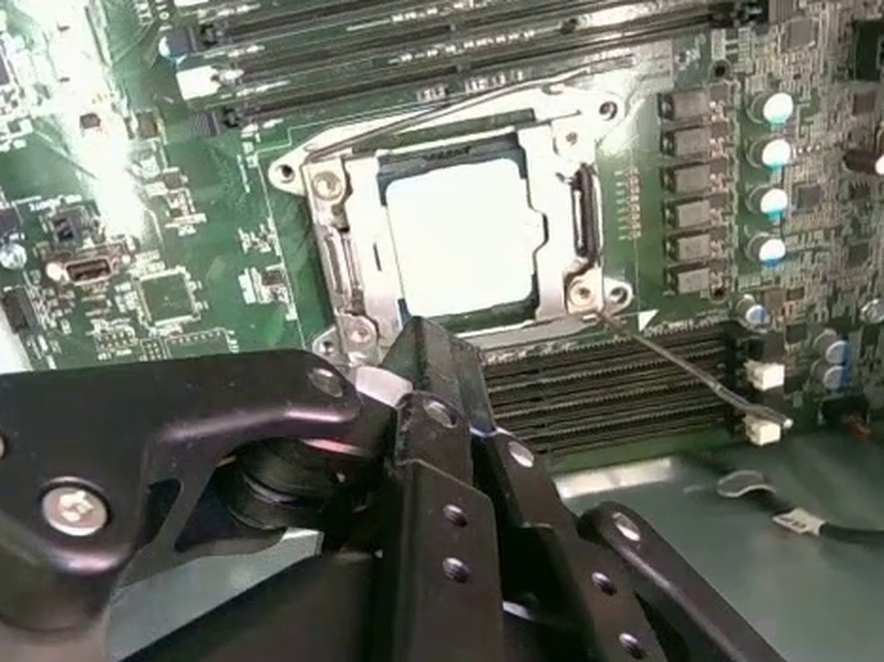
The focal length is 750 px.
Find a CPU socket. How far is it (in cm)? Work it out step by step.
Pixel: (455, 216)
Edges: (441, 110), (480, 343)
Size in the image = sqrt((480 - 441)^2 + (343 - 110)^2) = 236 px
Real size ≈ 7.3 cm
Depth = focal length * real size / size in the image = 750 * 7.3 / 236 = 23.2 cm
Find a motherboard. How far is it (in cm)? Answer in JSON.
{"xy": [237, 152], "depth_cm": 21.8}
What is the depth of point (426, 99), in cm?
21.1
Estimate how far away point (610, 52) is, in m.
0.206
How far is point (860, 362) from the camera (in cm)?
25.1
